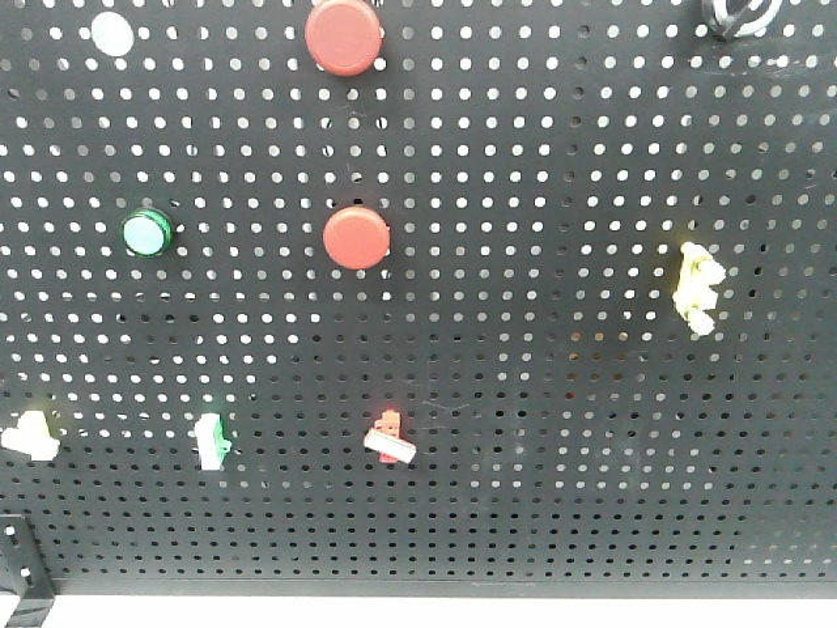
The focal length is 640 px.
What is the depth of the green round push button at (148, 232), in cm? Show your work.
Opposite edges: (125, 221), (171, 244)
True size ≈ 3.1 cm
Size in pixels = √((171 − 125)² + (244 − 221)²) = 51 px
Distance = focal length × true size ÷ size in pixels = 640 × 3.1 ÷ 51 = 38.9 cm
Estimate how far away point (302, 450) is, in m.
0.47
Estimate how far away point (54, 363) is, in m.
0.44
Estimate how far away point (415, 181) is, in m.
0.38
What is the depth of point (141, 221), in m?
0.39
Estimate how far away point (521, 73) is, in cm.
35.9
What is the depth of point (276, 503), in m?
0.50
